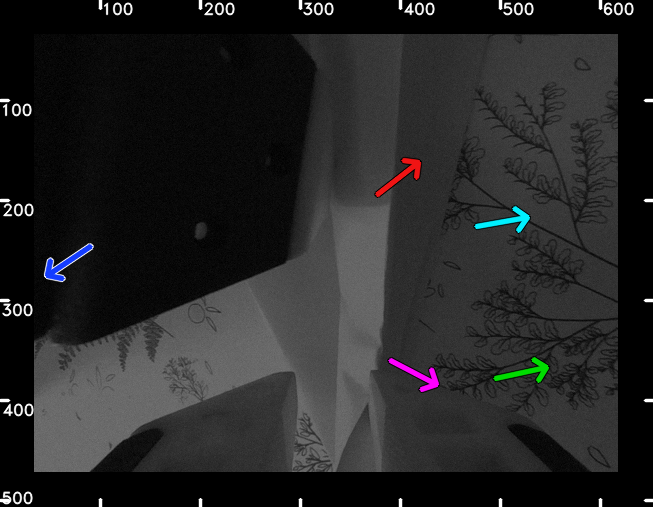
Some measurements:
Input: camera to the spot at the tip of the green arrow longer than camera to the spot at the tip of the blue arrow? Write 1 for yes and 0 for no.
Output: 1
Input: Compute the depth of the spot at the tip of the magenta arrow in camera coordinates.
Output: 0.104 m
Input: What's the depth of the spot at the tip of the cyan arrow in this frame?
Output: 0.095 m
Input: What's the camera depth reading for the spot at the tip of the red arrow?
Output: 0.102 m
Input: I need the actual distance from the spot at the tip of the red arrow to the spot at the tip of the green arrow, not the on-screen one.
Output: 0.065 m
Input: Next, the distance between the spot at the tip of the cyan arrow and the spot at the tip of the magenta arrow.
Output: 0.053 m
